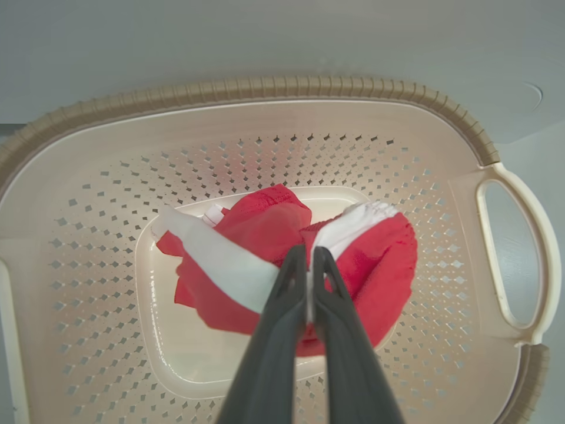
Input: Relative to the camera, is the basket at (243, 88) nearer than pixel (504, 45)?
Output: yes
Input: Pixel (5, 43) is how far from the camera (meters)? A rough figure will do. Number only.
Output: 0.16
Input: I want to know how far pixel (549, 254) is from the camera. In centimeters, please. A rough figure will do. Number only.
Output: 12
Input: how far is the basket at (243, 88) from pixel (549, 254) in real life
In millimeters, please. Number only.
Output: 174
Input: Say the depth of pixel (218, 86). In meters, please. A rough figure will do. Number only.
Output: 0.16
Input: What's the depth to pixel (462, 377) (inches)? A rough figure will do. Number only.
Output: 6
